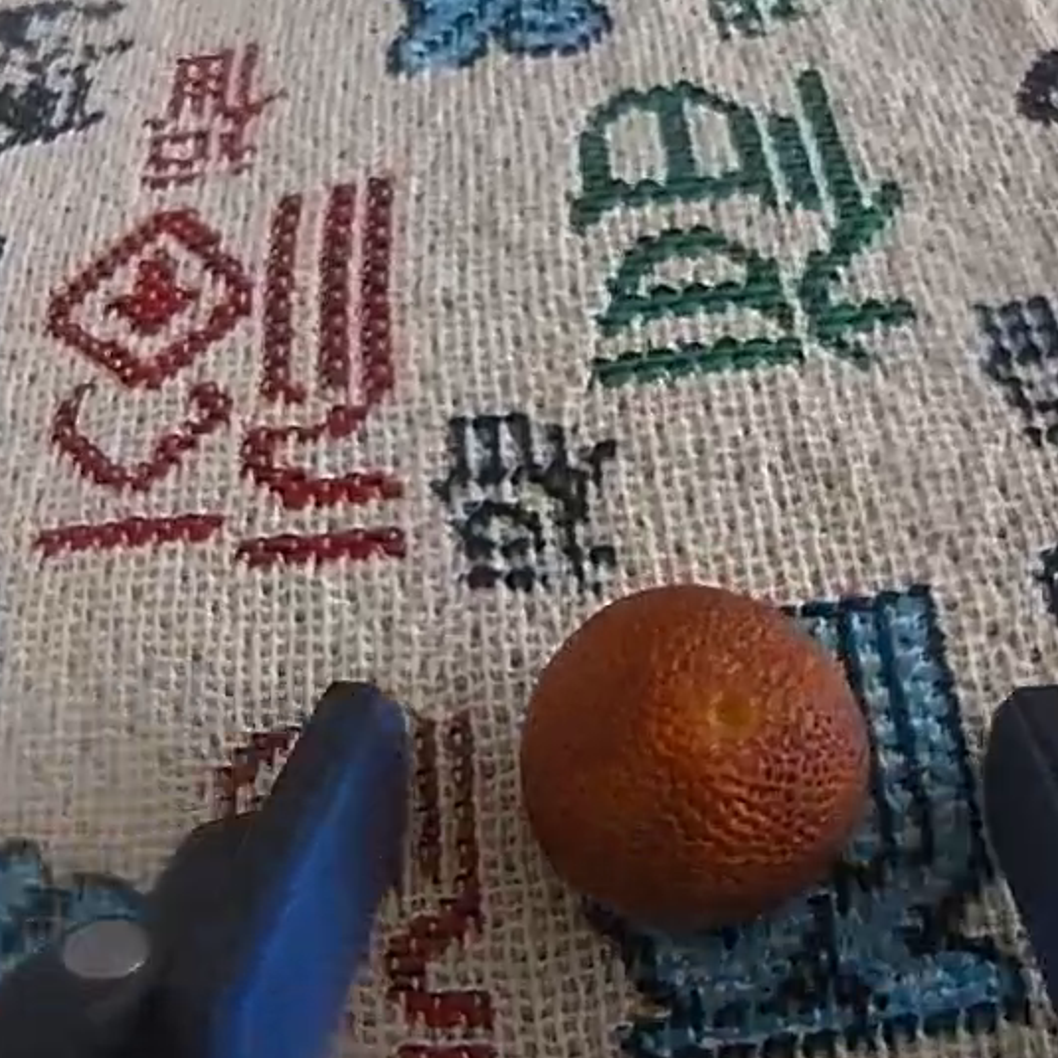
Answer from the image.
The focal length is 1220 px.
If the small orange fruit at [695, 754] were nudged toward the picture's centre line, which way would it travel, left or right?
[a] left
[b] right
a
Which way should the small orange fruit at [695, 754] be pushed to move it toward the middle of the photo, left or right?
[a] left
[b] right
a
